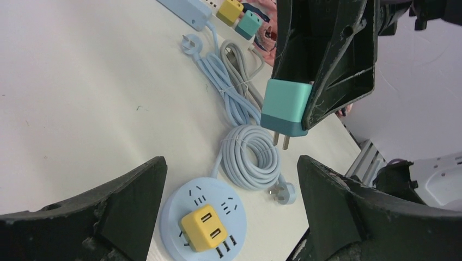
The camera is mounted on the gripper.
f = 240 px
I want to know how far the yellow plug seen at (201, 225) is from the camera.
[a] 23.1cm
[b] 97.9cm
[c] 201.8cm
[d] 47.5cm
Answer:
[a] 23.1cm
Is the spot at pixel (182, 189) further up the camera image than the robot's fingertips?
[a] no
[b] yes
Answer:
[a] no
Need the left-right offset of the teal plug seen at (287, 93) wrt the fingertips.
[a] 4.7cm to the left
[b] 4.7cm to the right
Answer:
[b] 4.7cm to the right
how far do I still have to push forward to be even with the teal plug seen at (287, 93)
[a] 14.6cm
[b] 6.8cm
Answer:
[b] 6.8cm
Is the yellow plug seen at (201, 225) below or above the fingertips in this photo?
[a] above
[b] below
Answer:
[b] below
